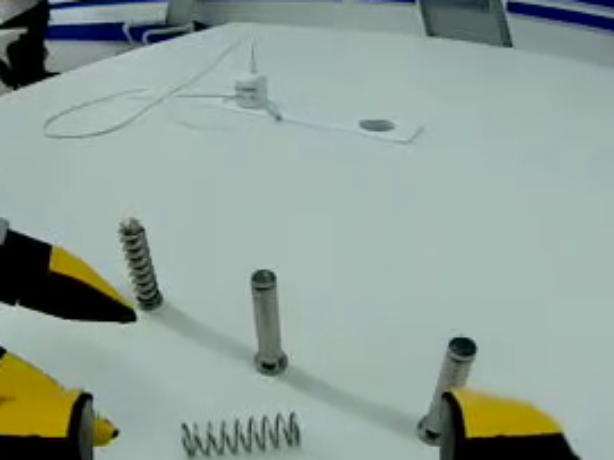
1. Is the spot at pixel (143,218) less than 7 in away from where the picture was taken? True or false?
False.
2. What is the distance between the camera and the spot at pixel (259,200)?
Approximately 15.3 in.
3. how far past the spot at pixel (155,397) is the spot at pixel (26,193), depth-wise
Approximately 7.4 in.
